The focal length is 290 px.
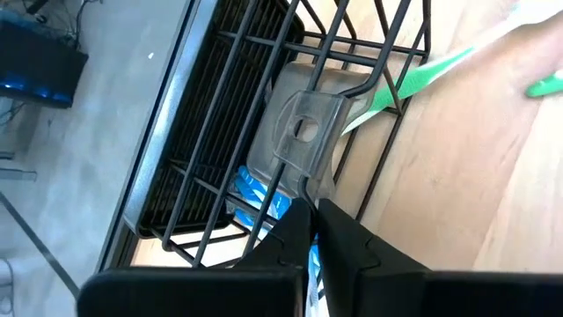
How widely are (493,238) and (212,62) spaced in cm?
16.5

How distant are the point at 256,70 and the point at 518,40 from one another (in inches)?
5.37

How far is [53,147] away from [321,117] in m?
2.765

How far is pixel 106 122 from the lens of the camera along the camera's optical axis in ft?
6.105

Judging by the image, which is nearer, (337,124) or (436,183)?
(337,124)

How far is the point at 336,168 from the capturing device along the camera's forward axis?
174 millimetres

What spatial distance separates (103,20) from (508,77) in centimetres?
259.1

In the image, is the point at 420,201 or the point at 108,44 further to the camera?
the point at 108,44

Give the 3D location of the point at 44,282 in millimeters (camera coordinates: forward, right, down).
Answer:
(2009, -1710, 862)

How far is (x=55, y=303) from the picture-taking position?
189.5 centimetres

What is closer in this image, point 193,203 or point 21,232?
point 193,203

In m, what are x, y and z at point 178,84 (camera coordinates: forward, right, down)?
(0.146, -0.055, -0.040)

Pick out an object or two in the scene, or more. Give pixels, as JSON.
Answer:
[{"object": "small black rectangular wire-mesh holder", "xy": [263, 114]}]

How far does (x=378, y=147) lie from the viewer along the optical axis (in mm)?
165

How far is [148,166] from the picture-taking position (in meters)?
0.148

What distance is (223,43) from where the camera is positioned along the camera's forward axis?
0.505ft

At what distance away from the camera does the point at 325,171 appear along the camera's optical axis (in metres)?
0.110

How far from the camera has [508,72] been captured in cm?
13.8
